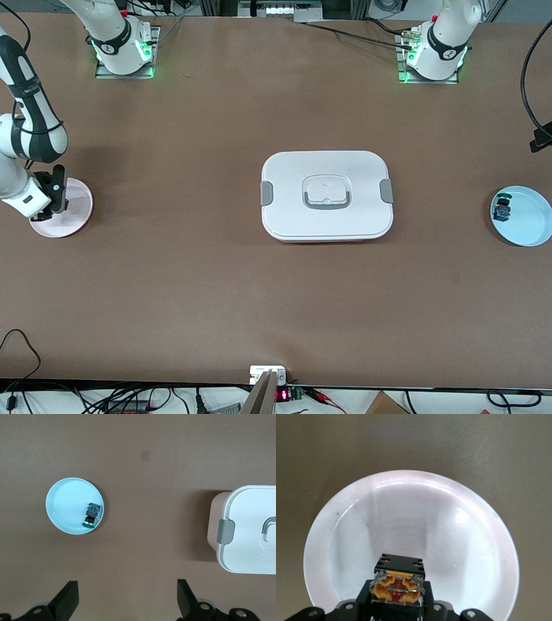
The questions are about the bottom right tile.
At what distance from the camera does the orange switch at pixel (397, 584) appear?
Approx. 13.8 cm

I want to know how far the spot at pixel (291, 592) is from the camera.
Approx. 20.2 cm

Say the depth of the pink plate at pixel (460, 546).
Approx. 17.2 cm

Judging from the image, how far is the spot at pixel (291, 592) from the pink plate at pixel (460, 546)?
Approx. 18.3 cm

Need depth of the spot at pixel (333, 549) from the camera.
Approx. 18.1 cm

From the camera, how far is the spot at pixel (386, 580)?
Approx. 13.9 cm

Which has the larger distance to the camera, the spot at pixel (531, 546) or the spot at pixel (285, 578)?
The spot at pixel (285, 578)

